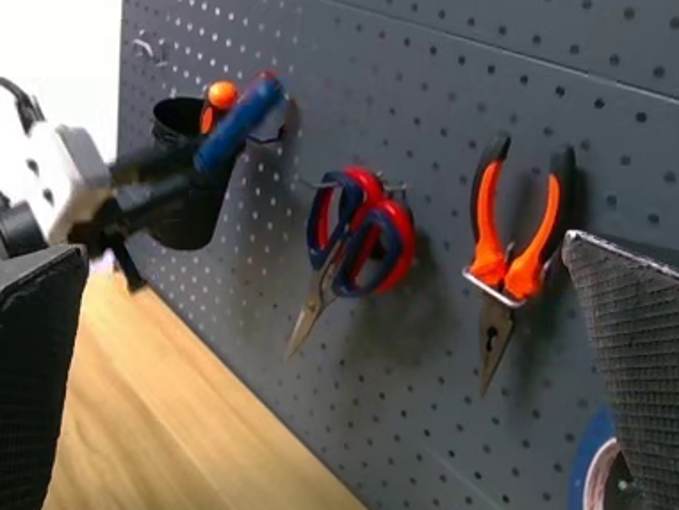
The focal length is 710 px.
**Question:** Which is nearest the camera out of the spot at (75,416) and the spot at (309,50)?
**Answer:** the spot at (309,50)

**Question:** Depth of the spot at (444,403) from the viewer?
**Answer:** 53 cm

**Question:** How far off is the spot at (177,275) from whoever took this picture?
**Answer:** 80 cm

